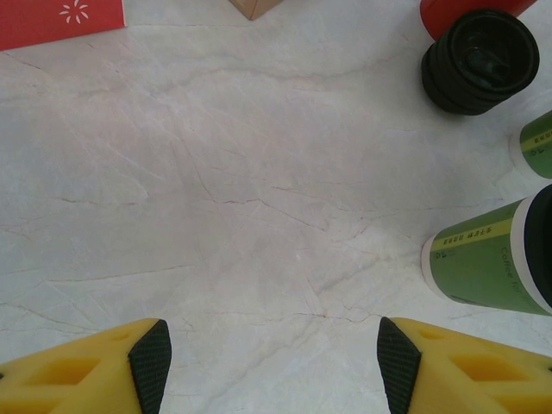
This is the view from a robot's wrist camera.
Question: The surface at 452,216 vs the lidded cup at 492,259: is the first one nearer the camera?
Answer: no

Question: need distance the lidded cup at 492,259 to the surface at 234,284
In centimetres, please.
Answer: Around 17.4 centimetres, point to point.

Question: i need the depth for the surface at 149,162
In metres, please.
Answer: I'd say 0.249 metres.

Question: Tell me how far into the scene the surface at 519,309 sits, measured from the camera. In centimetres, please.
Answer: Maybe 21.4 centimetres.

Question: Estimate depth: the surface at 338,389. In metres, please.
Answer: I'd estimate 0.248 metres.

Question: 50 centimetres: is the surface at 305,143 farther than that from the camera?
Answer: no

